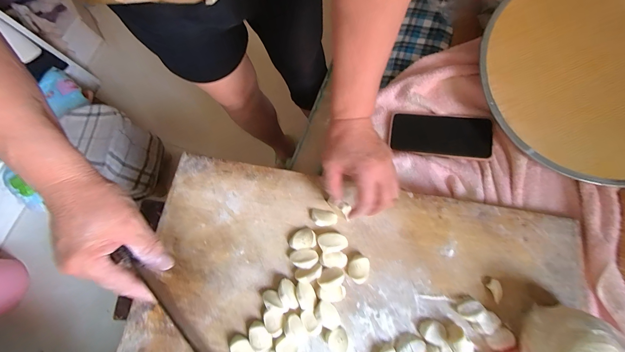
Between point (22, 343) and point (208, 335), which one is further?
point (22, 343)

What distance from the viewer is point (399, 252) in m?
0.384

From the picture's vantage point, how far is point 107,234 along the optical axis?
239 millimetres

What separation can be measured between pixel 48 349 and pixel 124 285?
1.159 metres

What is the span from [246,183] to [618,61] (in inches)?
23.83

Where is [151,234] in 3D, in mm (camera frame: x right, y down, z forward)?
(-154, 56, 265)

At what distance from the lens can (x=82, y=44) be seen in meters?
1.231

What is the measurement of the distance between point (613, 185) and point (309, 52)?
0.526m

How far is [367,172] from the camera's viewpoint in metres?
0.315

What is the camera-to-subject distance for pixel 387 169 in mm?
324

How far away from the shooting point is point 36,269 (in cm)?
106.9

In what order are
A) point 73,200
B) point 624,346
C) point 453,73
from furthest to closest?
1. point 453,73
2. point 624,346
3. point 73,200

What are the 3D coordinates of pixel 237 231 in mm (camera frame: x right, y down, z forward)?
(-108, 79, 396)

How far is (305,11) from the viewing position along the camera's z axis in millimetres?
495

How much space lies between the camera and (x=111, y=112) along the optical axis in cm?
83.9

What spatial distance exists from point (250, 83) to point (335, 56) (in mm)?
358

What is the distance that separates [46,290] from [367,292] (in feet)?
4.271

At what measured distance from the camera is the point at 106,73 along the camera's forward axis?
1.269m

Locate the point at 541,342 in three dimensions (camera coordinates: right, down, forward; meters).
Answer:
(0.258, 0.187, 0.311)

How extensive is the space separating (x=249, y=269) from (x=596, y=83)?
609 mm

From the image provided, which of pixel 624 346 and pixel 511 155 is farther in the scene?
pixel 511 155

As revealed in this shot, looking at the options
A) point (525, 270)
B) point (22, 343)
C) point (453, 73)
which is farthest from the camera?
point (22, 343)

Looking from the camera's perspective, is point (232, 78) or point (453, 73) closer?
point (453, 73)
